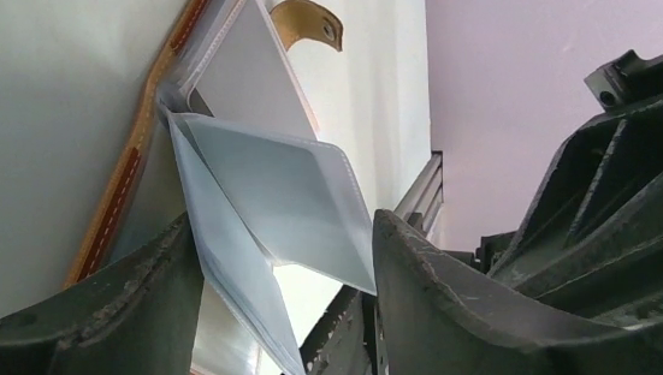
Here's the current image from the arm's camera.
point (289,67) range from camera: 21.1 centimetres
point (144,162) depth value: 14.7 centimetres
direct distance point (556,23)–point (289,67): 55.5 centimetres
farther from camera (point (556,23) vs point (4,69)): Point (556,23)
camera range to point (426,210): 62.2 centimetres
point-to-point distance point (379,63)–point (144,162): 30.6 centimetres
point (379,63) depth (from camera): 42.2 centimetres
